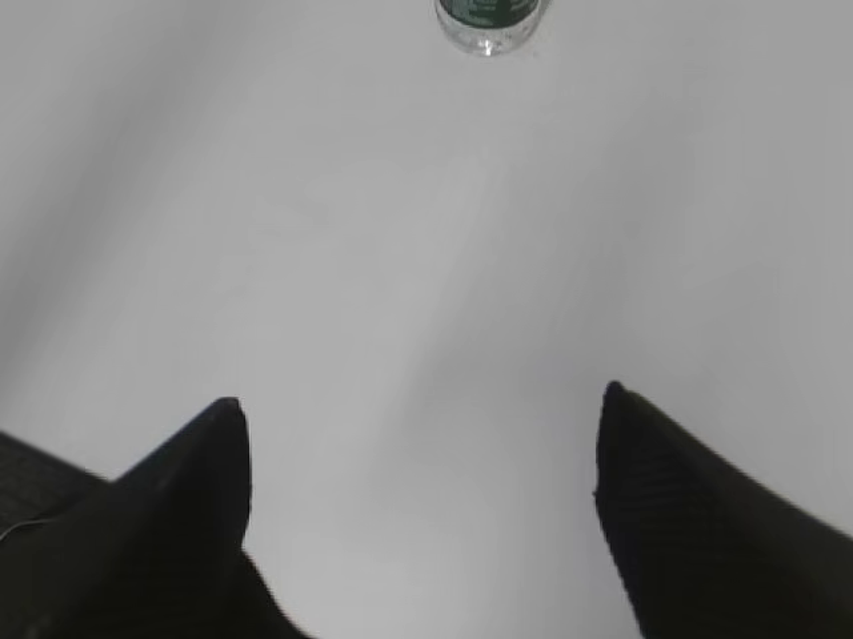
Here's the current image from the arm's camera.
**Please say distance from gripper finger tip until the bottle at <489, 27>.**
~30.4 cm

